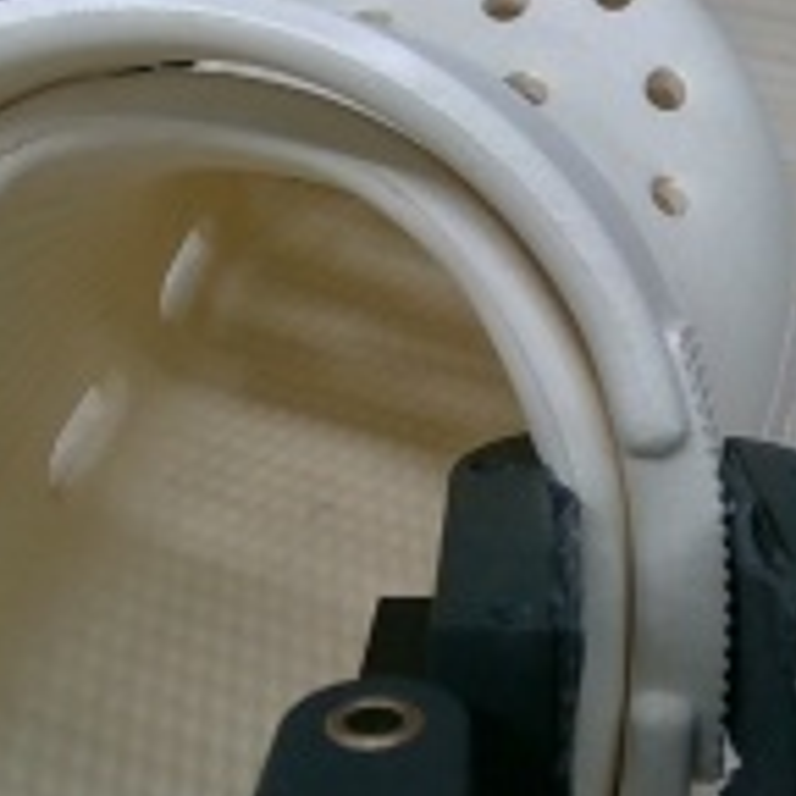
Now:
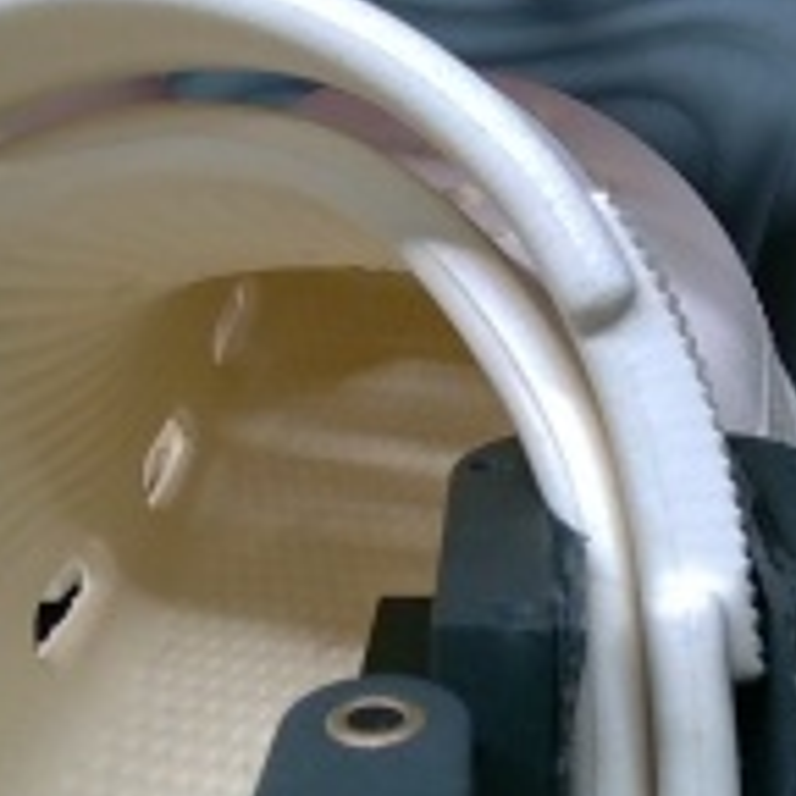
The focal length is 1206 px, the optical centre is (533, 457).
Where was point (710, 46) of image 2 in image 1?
out of view
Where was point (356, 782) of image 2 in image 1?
on the gripper
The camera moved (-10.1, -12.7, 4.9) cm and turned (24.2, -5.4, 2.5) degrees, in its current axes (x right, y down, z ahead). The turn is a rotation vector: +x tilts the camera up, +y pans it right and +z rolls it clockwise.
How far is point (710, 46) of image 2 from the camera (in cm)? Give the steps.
In image 1: out of view, so can't triangulate
Depth by eye ≈ 30.6 cm
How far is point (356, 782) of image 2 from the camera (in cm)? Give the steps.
In image 1: it moves with the camera, so can't triangulate
Depth by eye ≈ 6.5 cm
